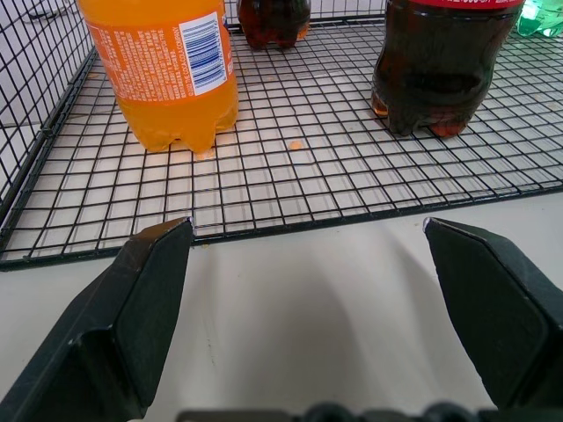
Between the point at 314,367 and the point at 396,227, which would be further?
the point at 396,227

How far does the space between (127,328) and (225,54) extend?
0.148 metres

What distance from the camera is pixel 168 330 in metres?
0.081

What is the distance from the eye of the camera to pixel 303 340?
0.381 feet

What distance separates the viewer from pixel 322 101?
24.1cm

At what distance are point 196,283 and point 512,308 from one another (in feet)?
0.333

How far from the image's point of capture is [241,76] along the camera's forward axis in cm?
26.9

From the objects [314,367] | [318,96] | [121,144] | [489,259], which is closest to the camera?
[489,259]

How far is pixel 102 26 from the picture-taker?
145 mm

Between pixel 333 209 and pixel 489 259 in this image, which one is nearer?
pixel 489 259

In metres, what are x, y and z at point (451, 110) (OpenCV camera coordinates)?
(0.089, -0.053, 0.181)

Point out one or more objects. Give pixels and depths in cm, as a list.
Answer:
- orange bottle (168, 74): 15.8 cm

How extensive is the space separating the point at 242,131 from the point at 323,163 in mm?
57

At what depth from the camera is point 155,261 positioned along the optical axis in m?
0.074

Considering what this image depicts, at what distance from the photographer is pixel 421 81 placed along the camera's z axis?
0.173 metres

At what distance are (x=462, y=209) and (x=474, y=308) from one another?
3.76 inches

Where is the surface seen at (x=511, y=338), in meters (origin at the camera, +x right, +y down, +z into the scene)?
(0.044, 0.024, 0.066)

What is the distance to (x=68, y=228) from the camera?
6.06 inches
